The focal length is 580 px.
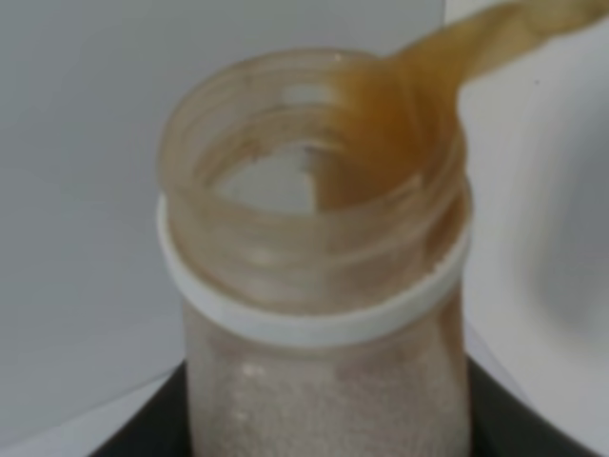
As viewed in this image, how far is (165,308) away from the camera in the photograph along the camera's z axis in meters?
0.433

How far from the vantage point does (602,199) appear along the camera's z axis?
298 mm

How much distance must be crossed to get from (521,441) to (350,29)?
324 millimetres

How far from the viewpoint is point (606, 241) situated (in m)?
0.299

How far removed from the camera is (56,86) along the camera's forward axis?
0.294 m

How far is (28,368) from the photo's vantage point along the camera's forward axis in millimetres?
406

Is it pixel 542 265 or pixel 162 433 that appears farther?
pixel 542 265

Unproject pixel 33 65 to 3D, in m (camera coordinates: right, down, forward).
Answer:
(-0.130, -0.077, 0.282)

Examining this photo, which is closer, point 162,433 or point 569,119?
point 162,433

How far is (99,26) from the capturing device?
0.938ft

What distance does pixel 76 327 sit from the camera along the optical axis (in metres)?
0.402

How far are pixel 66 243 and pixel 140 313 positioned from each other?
0.090 m

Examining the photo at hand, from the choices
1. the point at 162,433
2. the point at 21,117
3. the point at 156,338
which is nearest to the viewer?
the point at 162,433

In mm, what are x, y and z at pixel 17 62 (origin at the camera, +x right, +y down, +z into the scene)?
(-136, -77, 278)

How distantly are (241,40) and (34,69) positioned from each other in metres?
0.109

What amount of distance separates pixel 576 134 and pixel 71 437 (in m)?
0.409

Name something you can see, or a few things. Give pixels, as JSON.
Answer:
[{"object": "brown drink", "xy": [418, 87]}, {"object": "bottle", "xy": [324, 287]}]

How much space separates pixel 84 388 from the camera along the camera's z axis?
0.445 m
